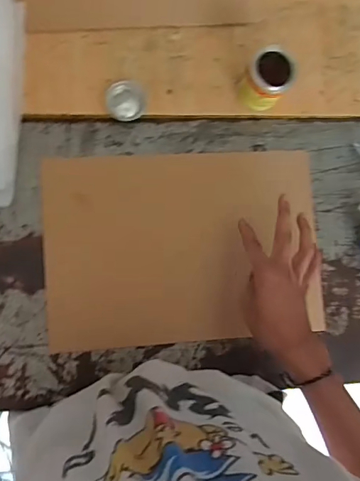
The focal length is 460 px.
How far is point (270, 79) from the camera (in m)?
0.537
